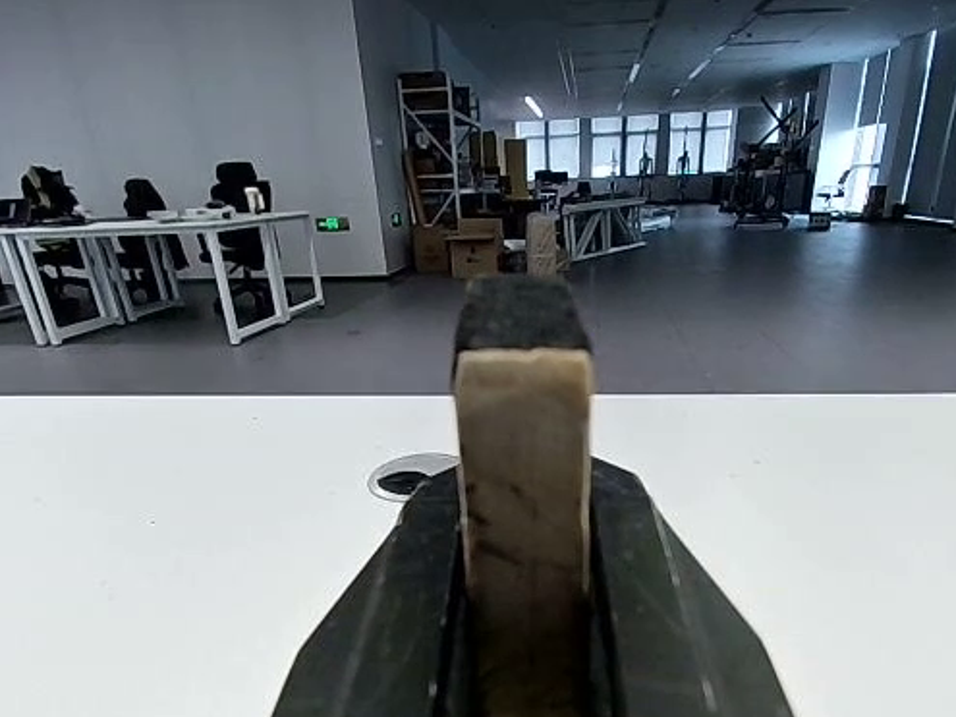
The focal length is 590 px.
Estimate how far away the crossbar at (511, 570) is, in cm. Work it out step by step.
True size: about 1.3 cm
Opposite edges: (464, 570), (590, 570)
Size in the image = 590 - 464 = 126 px
Depth = focal length * true size / size in the image = 590 * 1.3 / 126 = 6.1 cm
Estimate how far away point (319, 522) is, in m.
0.260
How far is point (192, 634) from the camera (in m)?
0.202
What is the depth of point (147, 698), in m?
0.180
